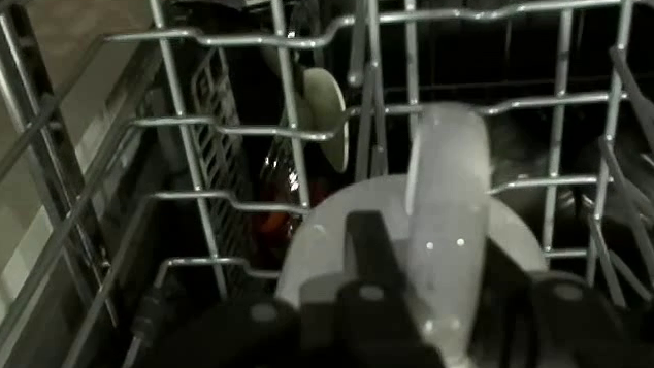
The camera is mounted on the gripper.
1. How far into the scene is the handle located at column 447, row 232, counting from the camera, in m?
0.144
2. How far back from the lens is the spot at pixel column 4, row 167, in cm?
23.2
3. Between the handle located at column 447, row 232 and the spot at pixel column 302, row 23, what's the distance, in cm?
37.7
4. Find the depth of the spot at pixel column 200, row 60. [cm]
47.5
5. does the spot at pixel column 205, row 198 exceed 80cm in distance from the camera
No
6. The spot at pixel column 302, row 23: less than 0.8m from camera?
Yes
